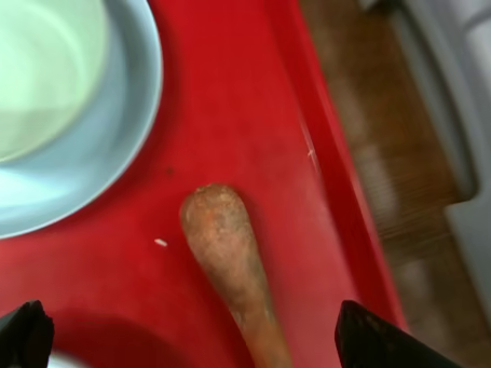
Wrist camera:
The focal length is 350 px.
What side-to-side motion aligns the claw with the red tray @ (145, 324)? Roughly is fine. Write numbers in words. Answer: left one inch
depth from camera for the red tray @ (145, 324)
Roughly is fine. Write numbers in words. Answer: eight inches
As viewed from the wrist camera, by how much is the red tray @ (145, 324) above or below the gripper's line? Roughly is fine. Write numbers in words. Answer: down three inches
